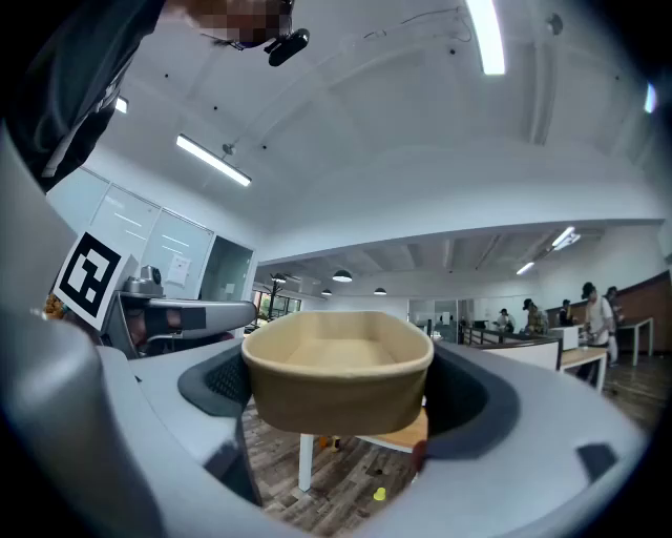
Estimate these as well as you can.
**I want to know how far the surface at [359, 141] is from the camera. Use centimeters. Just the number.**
213.8

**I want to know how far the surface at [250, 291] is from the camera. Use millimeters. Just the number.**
3248

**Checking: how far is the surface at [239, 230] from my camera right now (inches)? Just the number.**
126.0

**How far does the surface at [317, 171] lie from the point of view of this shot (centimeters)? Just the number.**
285.8

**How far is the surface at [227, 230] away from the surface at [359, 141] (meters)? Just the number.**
3.091

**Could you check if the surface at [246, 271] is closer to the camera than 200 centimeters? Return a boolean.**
false

